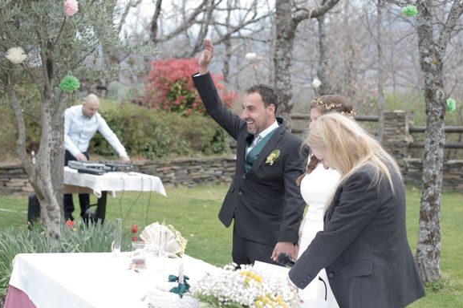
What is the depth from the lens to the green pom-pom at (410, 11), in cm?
735.5
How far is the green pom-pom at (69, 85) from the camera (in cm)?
637.1
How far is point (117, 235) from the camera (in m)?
4.51
